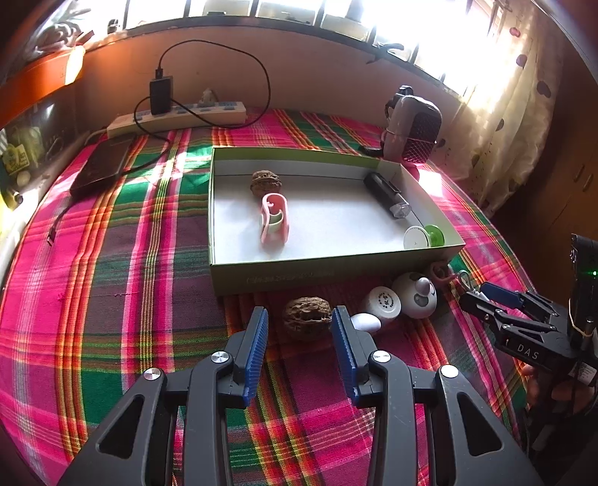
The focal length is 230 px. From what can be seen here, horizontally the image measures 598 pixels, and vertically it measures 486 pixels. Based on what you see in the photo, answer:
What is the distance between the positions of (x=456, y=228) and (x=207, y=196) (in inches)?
13.04

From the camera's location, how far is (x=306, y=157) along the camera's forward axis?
9.42 inches

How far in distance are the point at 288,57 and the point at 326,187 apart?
357mm

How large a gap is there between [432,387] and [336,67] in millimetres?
575

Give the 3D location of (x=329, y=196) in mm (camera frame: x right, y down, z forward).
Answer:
(34, -63, 245)

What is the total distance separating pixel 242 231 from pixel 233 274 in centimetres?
6.5

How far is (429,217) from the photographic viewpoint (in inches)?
9.53

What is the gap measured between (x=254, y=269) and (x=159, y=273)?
79mm

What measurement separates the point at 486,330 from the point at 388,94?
578 mm

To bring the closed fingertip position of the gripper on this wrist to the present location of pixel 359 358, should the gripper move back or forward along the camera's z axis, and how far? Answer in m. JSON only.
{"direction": "back", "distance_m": 0.054}

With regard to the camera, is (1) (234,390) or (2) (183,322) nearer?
(1) (234,390)

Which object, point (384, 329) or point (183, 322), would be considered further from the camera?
point (384, 329)

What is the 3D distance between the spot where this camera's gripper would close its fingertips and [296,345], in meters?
0.03

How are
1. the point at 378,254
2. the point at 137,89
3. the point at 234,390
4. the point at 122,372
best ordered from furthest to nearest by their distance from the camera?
the point at 137,89, the point at 378,254, the point at 122,372, the point at 234,390

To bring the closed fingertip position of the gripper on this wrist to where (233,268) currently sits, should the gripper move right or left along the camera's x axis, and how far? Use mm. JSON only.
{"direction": "left", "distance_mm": 37}

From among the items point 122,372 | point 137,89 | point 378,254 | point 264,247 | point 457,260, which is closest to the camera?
point 122,372

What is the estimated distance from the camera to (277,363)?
0.13m

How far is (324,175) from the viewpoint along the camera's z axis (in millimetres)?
265

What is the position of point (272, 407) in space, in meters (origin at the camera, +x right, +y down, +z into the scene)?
(-0.015, 0.088, 0.110)

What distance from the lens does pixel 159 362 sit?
110mm

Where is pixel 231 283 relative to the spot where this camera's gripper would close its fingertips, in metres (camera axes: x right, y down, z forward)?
(-0.041, -0.017, 0.005)

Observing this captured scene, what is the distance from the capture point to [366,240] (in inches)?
8.41

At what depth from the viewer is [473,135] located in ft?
1.71

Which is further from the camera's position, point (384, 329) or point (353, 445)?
point (384, 329)

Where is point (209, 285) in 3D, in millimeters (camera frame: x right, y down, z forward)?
(-62, 22, 152)

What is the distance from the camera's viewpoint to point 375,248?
0.21 metres

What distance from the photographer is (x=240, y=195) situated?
0.703 ft
